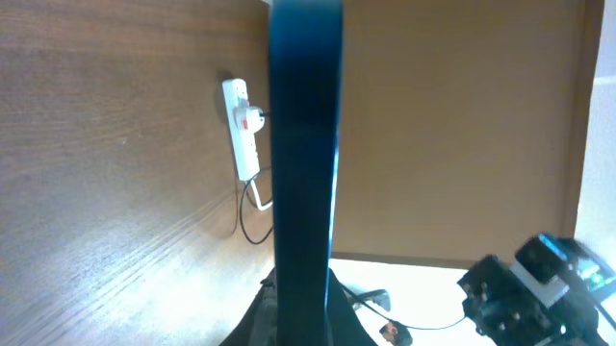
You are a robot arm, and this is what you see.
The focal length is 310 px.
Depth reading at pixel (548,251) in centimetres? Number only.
33.8
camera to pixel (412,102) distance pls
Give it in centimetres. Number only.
88.4
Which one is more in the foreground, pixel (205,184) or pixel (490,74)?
pixel (205,184)
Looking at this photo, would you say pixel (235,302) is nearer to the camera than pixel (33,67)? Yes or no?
no
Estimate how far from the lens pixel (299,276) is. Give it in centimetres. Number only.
6.2
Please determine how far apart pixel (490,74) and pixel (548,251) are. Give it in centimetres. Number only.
63.2
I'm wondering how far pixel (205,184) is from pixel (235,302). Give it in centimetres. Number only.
25.4
